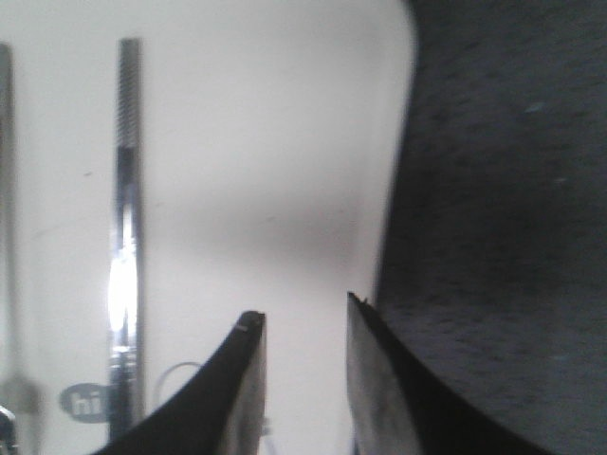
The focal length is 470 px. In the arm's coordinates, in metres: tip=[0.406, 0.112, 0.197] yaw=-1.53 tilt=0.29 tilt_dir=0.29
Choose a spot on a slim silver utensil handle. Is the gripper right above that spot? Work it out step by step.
Slim silver utensil handle: at (125, 272)
Spot straight below the gripper: (324, 279)
Offset right in the picture ≈ -0.082 m
Offset up in the picture ≈ 0.005 m
Picture right, in the arm's axes = (cos(yaw), sin(yaw)) = (cos(-1.53), sin(-1.53)) = (0.041, -0.999)
Picture up, in the arm's axes = (-sin(yaw), cos(yaw)) = (0.999, 0.041)
Move = offset right × picture right + offset up × picture up = -0.082 × (0.041, -0.999) + 0.005 × (0.999, 0.041) = (0.002, 0.082) m
New position = tip + move = (0.406, 0.112) + (0.002, 0.082) = (0.408, 0.194) m
Length of the move = √(0.002² + 0.082²) = 0.082 m
Lined up (within 0.02 m)? 0.082 ≥ 0.02, so no
